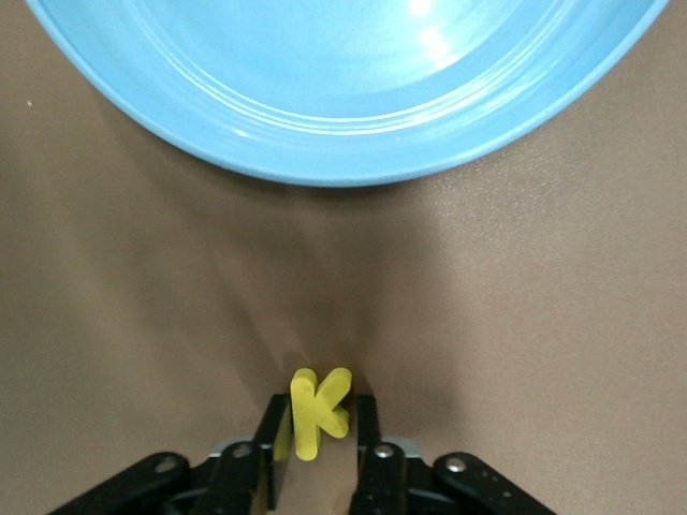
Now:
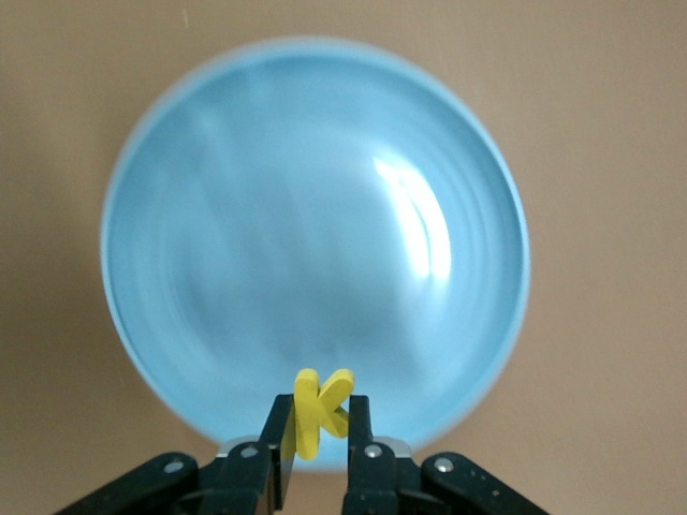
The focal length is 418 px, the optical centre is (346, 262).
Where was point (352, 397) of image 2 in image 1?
on the gripper
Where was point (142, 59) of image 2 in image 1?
out of view
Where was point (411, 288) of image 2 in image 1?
out of view
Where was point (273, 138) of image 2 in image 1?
out of view
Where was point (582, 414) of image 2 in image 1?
out of view
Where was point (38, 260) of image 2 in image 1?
out of view
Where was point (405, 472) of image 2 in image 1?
on the gripper
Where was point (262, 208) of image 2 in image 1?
out of view
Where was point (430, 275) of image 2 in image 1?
out of view
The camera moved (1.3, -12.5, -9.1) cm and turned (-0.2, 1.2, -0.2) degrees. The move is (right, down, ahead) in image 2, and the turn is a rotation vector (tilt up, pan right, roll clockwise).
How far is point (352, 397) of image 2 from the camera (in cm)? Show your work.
Same point in image 1: it moves with the camera, so can't triangulate
Depth by eye ≈ 15.6 cm
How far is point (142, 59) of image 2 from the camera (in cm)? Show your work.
Same point in image 1: out of view, so can't triangulate
Depth by eye ≈ 20.4 cm
